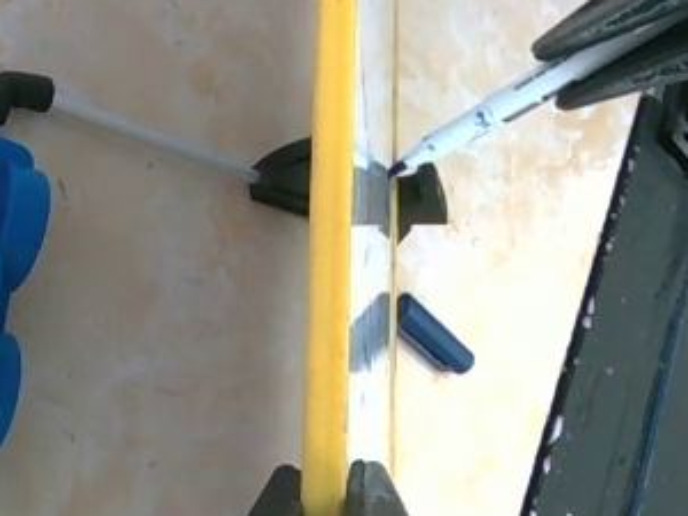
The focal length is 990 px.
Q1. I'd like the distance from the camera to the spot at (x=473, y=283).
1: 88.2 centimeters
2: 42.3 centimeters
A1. 2: 42.3 centimeters

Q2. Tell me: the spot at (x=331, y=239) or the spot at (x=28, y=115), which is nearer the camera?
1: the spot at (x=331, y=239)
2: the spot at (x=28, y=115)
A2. 1: the spot at (x=331, y=239)

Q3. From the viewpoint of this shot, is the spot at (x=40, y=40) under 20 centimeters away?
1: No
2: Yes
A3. 1: No

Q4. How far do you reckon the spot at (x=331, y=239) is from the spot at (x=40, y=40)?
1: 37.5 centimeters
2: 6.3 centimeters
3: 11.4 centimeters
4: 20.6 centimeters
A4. 4: 20.6 centimeters

